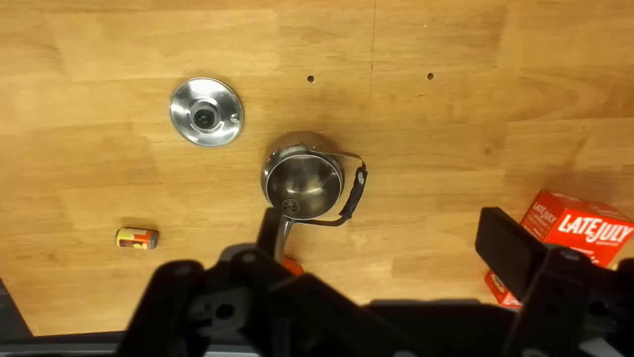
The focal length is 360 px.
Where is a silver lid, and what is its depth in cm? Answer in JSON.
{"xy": [205, 107], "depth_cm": 46.8}
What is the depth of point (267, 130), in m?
0.51
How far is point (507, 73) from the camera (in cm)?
48.9
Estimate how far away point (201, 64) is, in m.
0.46
